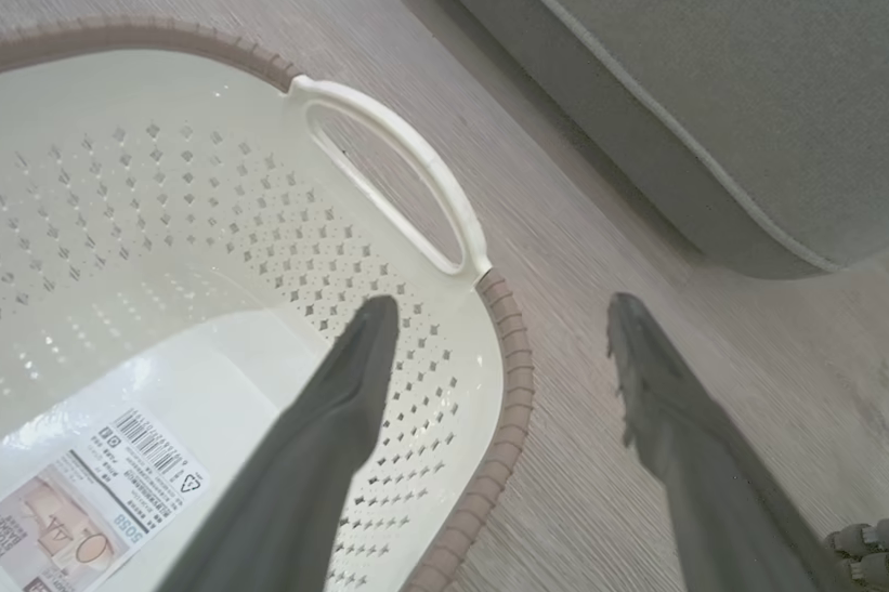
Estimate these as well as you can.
Teleop here, how wide is the paper label so I can set the jaws?
A) 3.3 cm B) 5.6 cm
B)
Figure out whether the grey seat or the white handle is nearer the camera.
A) the grey seat B) the white handle
B)
